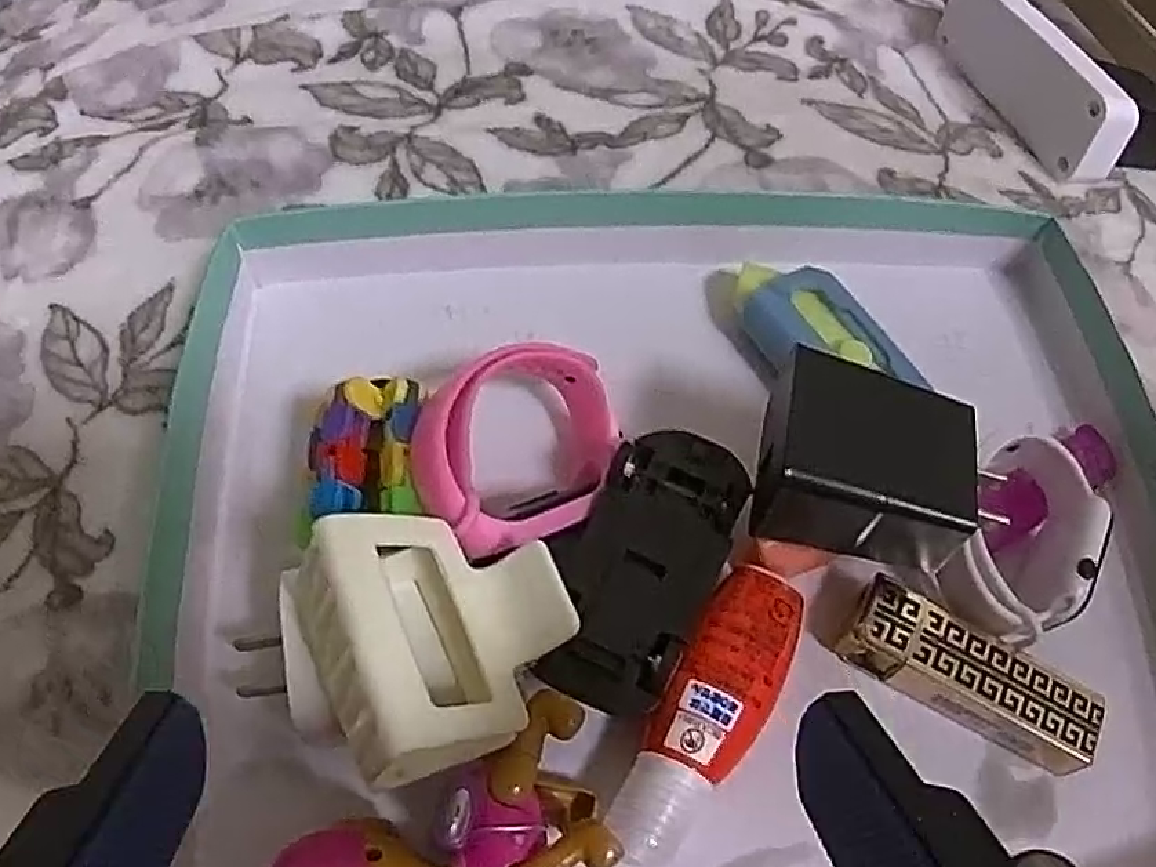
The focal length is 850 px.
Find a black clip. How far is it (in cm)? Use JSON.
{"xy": [644, 583], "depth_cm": 19.0}
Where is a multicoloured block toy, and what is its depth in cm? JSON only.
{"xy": [362, 445], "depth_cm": 20.5}
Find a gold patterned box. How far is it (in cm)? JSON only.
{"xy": [969, 679], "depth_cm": 18.3}
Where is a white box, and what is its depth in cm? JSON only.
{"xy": [1038, 93], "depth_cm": 29.4}
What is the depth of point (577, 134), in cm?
30.6
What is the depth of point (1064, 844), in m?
0.17
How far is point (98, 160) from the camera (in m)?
0.31
